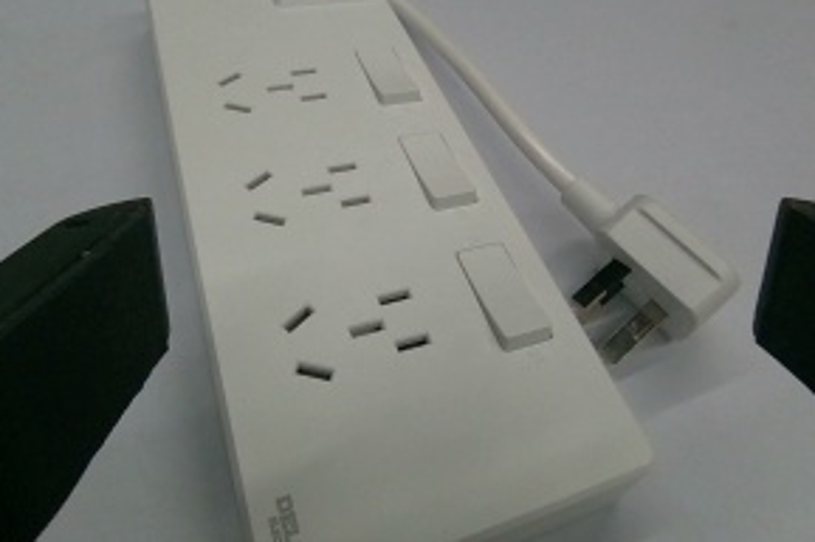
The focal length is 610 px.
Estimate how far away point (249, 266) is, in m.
0.148
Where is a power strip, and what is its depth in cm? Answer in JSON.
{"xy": [430, 424], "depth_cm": 12.9}
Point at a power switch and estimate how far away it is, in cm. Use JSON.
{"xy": [523, 328], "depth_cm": 14.4}
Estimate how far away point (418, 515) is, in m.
0.117
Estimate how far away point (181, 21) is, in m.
0.206
